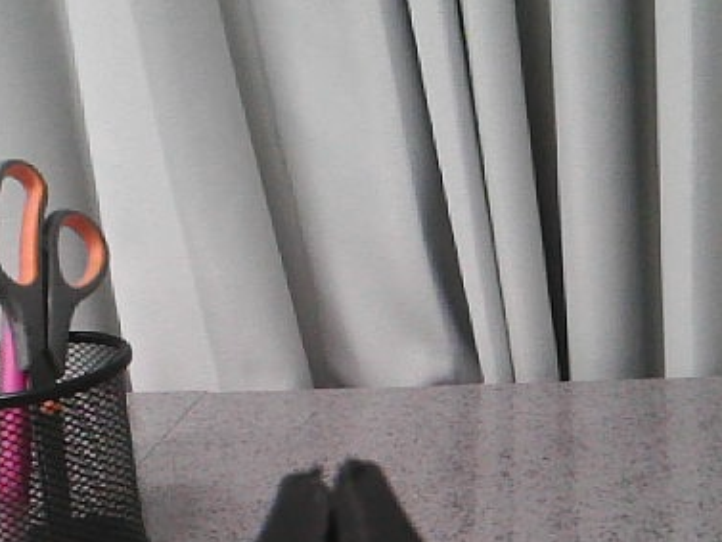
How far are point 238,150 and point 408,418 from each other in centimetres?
20.4

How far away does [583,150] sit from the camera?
0.582 m

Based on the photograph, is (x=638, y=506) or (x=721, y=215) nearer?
(x=638, y=506)

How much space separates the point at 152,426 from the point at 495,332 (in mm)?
227

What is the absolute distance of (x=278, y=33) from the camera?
0.615 metres

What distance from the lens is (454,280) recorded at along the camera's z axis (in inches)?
24.74

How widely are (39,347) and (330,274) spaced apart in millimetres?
268

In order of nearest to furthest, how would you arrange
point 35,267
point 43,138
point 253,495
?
point 35,267 → point 253,495 → point 43,138

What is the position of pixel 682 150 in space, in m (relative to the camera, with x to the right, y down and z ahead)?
(0.191, -0.071, 0.565)

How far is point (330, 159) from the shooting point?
62.6 centimetres

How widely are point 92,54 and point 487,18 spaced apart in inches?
9.84

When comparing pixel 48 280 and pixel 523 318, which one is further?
pixel 523 318

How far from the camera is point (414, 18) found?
0.573 m

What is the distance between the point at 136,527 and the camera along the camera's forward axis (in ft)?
1.352

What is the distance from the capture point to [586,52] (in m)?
0.566

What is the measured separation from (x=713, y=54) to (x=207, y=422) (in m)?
0.372

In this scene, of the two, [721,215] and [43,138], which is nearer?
[721,215]

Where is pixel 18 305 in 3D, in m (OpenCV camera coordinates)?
(-0.150, 0.015, 0.408)

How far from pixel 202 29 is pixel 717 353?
1.247 ft

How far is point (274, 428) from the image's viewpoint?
563mm

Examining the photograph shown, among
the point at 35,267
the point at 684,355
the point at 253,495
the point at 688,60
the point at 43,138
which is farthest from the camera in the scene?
the point at 43,138

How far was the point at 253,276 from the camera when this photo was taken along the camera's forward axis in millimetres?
619

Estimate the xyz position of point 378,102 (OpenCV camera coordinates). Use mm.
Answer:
(11, -108, 605)
